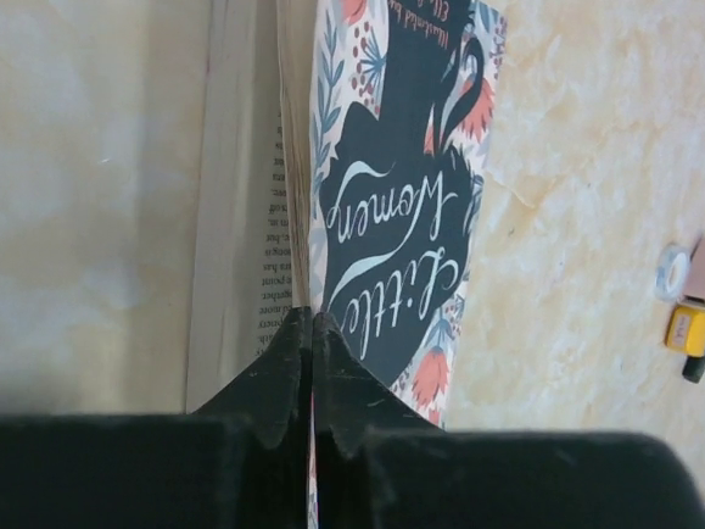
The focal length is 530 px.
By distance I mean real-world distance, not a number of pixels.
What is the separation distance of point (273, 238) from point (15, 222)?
7.8 cm

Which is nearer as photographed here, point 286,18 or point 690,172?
point 286,18

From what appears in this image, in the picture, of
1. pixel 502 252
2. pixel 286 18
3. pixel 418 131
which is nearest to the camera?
pixel 286 18

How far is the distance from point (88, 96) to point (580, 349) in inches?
14.28

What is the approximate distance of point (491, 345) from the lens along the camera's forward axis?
314mm

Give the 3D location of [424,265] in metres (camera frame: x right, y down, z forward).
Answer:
(0.028, 0.000, 0.212)

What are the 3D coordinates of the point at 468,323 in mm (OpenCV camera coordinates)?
(62, 32, 294)

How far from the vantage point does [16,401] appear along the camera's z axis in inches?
5.84

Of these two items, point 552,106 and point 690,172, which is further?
point 690,172

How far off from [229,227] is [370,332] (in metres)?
0.062

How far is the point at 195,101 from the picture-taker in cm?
16.7

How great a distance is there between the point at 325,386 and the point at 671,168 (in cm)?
44.3

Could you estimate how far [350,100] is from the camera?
16.3cm

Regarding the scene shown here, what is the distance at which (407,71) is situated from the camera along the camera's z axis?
0.184m

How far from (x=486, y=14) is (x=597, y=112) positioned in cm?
15.6

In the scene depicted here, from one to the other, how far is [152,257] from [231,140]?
4.6 cm

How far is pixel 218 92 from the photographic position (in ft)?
0.556

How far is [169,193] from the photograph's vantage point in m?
0.167

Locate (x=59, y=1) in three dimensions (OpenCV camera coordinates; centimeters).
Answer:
(-8.0, -7.2, 13.6)

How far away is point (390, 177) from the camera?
185 millimetres

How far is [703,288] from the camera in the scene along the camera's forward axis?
488 millimetres

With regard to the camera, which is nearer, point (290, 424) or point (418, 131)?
point (290, 424)

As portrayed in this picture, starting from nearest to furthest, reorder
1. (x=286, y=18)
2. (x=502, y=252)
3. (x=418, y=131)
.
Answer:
(x=286, y=18) < (x=418, y=131) < (x=502, y=252)
